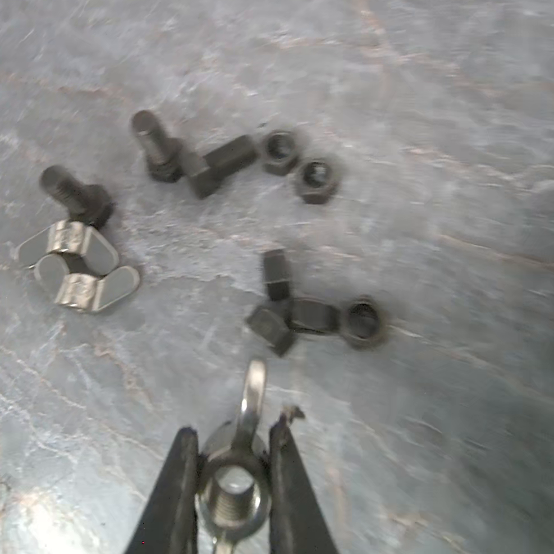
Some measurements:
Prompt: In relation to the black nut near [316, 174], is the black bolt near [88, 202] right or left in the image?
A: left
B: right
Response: A

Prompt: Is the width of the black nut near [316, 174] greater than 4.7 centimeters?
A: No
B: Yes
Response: A

